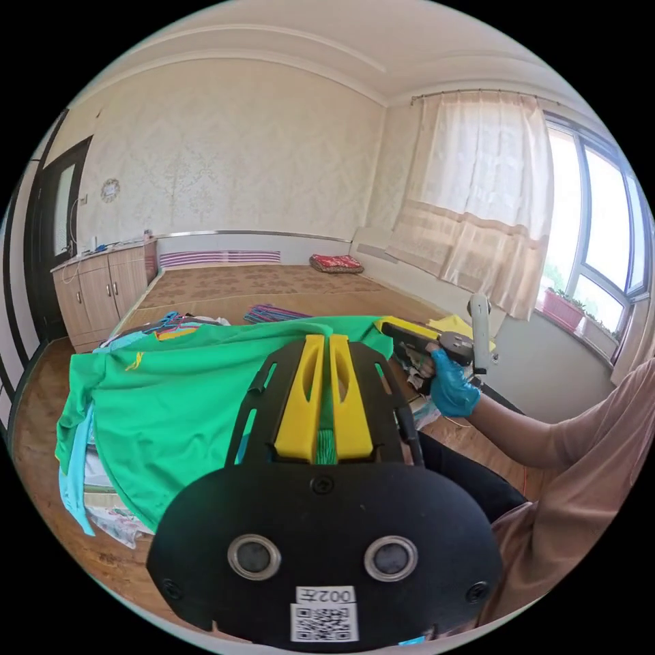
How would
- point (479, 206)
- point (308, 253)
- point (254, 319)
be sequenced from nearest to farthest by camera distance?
point (254, 319), point (479, 206), point (308, 253)

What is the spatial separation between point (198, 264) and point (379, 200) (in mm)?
2514

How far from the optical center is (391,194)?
2135 mm

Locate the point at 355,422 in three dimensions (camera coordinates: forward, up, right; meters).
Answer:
(0.069, -0.034, 0.010)

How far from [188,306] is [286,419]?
129.3 cm

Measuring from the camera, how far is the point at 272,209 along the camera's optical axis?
6.447 ft

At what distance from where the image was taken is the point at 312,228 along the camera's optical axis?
234.8cm

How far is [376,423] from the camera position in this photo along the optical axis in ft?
0.224

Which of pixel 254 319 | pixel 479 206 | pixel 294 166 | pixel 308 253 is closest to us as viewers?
pixel 254 319

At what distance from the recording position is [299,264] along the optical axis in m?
2.475

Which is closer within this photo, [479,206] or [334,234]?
[479,206]

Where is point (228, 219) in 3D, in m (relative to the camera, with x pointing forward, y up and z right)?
(1.776, 1.277, -1.145)

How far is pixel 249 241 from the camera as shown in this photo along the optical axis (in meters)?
2.020

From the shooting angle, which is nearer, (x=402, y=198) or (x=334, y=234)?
(x=402, y=198)

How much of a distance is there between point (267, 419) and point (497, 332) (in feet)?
6.298

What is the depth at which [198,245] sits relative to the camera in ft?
5.674

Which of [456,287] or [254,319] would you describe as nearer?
[254,319]

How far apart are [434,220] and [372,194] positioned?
1221mm

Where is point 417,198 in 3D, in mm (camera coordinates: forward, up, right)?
(1798, 1564, 1025)

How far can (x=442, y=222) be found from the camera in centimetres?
161.4

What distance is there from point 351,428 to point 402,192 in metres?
2.798

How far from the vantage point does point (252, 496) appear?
0.041 m

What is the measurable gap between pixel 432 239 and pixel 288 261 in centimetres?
176.2
